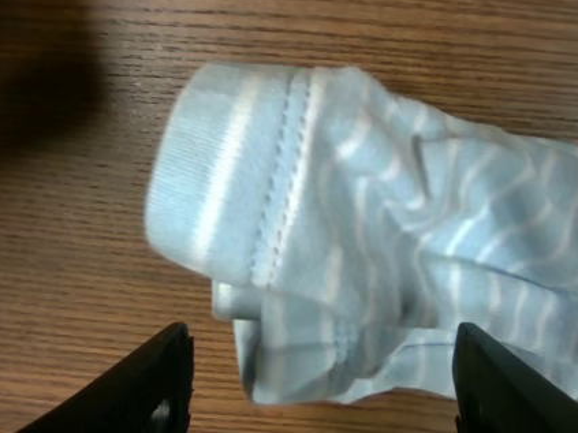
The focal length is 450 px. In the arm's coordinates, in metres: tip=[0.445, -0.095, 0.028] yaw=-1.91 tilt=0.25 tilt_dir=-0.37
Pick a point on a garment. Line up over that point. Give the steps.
Garment: pixel (383, 221)
Spot straight below the gripper: (323, 275)
Error right in the picture ≈ 0.013 m
Error up in the picture ≈ 0.025 m
Picture right, in the arm's axes = (cos(yaw), sin(yaw)) = (cos(-1.91), sin(-1.91)) = (-0.333, -0.943)
Picture up, in the arm's axes = (-sin(yaw), cos(yaw)) = (0.943, -0.333)
Move = error right × picture right + error up × picture up = 0.013 × (-0.333, -0.943) + 0.025 × (0.943, -0.333) = (0.019, -0.021) m
Target = tip + move = (0.445, -0.095) + (0.019, -0.021) = (0.464, -0.116) m
Distance to move = √(0.019² + (-0.021)²) = 0.028 m
Lined up to begin with (within 0.02 m)? 0.028 ≥ 0.02, so no
